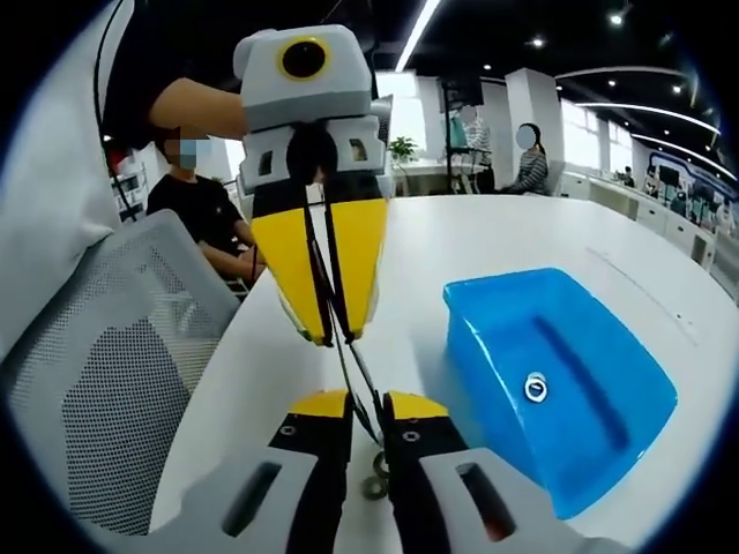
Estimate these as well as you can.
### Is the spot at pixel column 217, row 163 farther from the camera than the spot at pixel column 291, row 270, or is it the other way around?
spot at pixel column 217, row 163

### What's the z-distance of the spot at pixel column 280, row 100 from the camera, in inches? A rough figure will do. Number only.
4

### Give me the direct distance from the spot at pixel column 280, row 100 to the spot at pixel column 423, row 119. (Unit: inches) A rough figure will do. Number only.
179

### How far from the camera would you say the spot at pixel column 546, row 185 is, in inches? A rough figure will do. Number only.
67

